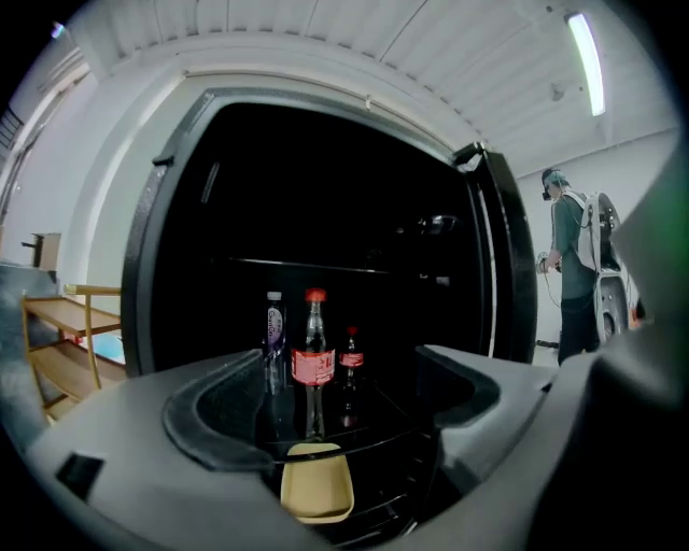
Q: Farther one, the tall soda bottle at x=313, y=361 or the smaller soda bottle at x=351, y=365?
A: The smaller soda bottle is further away.
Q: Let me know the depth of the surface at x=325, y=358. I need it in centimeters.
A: It's 19.7 centimeters away.
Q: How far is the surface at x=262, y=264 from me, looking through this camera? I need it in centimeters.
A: Maybe 18.3 centimeters.
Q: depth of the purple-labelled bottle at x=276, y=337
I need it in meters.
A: I'd estimate 0.320 meters.
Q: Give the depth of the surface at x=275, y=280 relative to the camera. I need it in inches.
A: Approximately 14.6 inches.
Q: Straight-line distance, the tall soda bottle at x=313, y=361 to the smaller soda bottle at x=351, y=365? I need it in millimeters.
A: approx 187 millimeters
